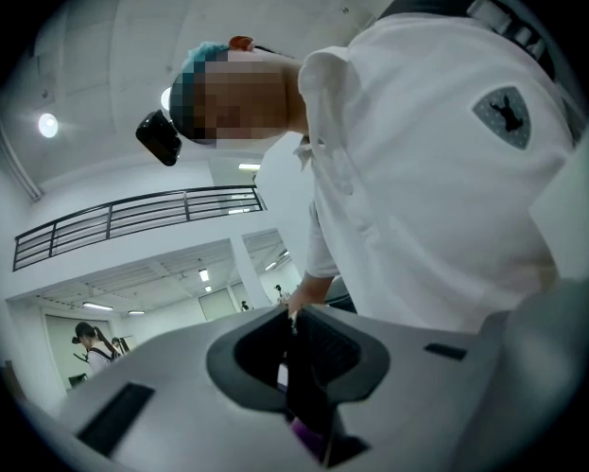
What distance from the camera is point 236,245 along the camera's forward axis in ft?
7.588

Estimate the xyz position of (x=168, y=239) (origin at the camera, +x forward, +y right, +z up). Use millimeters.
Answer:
(1758, -1915, -64)

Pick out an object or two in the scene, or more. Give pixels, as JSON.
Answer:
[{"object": "calculator", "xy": [303, 376]}]

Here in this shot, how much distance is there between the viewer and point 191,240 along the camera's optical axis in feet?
6.387

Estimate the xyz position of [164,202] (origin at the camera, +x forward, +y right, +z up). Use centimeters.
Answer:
(206.4, -240.0, 60.6)

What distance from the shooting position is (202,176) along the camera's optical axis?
2783 mm

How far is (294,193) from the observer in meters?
2.261

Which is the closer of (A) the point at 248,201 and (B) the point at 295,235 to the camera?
(B) the point at 295,235

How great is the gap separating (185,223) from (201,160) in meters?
2.048

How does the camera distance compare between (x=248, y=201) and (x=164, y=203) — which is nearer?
(x=164, y=203)

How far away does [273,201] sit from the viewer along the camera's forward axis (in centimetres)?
271.1

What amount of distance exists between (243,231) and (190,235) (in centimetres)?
89.3

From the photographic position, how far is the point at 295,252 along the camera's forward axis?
8.364 ft

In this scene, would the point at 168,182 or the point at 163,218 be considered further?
the point at 168,182

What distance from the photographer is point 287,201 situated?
7.974 feet

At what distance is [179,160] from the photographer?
265.2 centimetres

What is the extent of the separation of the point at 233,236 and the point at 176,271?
1929 mm

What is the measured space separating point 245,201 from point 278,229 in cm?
99.9
